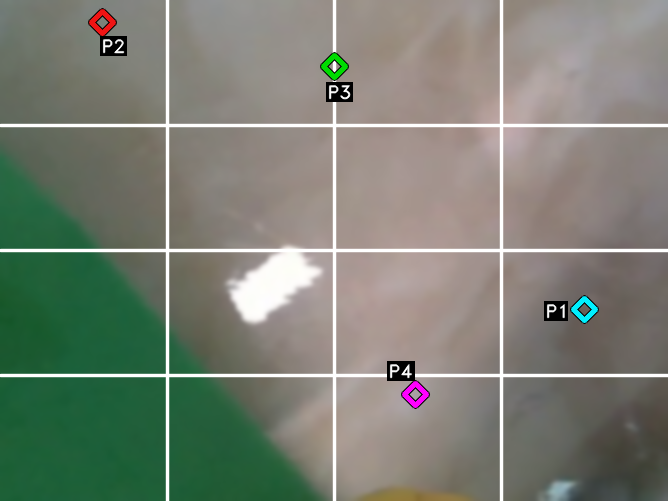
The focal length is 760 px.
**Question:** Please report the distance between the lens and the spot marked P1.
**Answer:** 0.136 m

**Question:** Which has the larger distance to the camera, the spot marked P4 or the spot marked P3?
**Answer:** the spot marked P4

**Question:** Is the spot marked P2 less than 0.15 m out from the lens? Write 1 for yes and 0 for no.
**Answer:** 1

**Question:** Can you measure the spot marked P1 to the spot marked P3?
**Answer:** 0.072 m

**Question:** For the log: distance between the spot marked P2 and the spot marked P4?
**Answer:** 0.071 m

